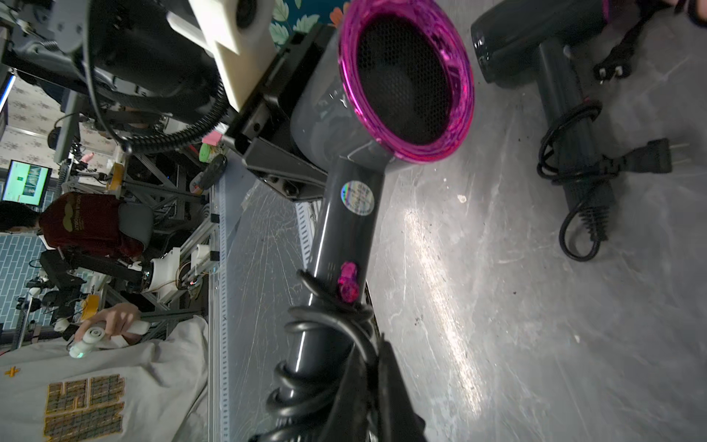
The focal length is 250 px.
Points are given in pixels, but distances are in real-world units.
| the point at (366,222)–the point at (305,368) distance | 7.4cm |
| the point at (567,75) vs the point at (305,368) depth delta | 12.0cm |
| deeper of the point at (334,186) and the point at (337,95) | the point at (334,186) |
